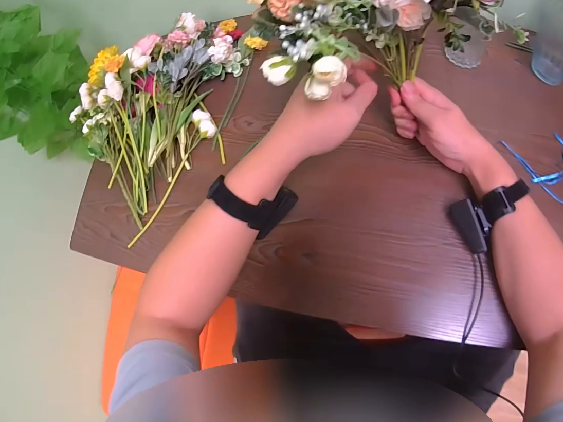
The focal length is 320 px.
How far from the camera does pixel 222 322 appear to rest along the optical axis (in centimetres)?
88.6

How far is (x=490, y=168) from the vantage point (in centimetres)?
31.9

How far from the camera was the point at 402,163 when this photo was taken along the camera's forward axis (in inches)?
17.08

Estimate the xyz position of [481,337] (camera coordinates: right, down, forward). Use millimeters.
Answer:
(264, 158, 328)

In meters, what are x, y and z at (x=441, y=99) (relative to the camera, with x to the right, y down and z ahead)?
(0.194, -0.141, 0.335)

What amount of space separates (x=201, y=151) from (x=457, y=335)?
497 millimetres

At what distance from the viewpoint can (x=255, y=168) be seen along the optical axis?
30.8cm

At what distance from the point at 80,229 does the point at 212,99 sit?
406 millimetres

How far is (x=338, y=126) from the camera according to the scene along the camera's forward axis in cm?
30.5

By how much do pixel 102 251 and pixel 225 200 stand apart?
40.6 cm

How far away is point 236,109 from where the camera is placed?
0.55 meters

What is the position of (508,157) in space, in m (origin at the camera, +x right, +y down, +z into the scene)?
(0.334, -0.089, 0.374)

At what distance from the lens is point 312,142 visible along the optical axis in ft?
1.00

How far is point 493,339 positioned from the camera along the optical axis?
326 mm

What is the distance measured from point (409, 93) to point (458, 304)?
0.27 m

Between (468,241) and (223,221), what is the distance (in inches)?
11.96

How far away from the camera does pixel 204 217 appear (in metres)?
0.32
